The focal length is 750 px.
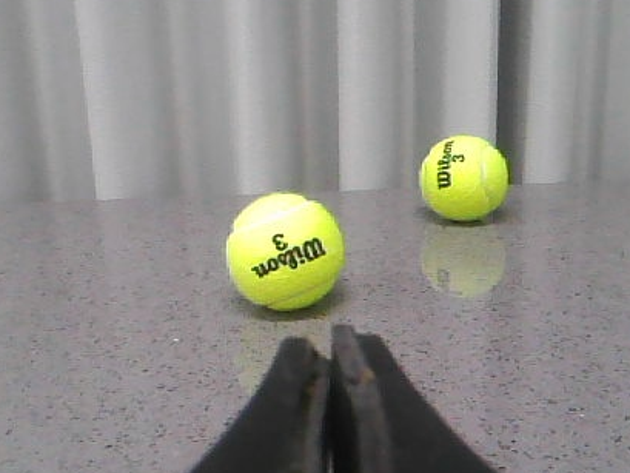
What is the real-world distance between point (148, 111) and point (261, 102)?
0.11 metres

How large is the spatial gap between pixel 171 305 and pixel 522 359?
210 mm

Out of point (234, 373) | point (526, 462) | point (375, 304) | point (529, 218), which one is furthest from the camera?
point (529, 218)

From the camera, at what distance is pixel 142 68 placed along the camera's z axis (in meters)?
0.70

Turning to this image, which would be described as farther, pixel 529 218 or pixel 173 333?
pixel 529 218

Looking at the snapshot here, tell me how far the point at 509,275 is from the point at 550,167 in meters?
0.26

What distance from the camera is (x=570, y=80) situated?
697 mm

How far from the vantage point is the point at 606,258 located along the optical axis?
19.97 inches

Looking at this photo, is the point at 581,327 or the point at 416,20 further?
the point at 416,20

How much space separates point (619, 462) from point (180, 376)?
0.20 metres

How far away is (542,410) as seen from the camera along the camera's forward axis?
1.077ft

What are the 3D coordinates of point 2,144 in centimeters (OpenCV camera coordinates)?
(-29.4, -8.7, 71.7)

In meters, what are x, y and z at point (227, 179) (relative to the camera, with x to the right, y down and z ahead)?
(-0.085, -0.055, 0.732)

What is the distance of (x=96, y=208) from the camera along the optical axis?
0.69 meters

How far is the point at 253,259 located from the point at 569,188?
38.9 cm

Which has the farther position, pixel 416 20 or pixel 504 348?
pixel 416 20

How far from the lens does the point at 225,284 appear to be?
49.2 centimetres

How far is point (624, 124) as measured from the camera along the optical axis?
2.380 ft

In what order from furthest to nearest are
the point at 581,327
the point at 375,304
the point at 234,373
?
the point at 375,304 → the point at 581,327 → the point at 234,373

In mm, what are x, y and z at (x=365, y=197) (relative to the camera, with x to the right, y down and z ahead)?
(47, -36, 695)

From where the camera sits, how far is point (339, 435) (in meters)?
0.11

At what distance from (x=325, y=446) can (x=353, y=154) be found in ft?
2.01

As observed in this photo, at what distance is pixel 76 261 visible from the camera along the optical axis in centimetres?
55.6
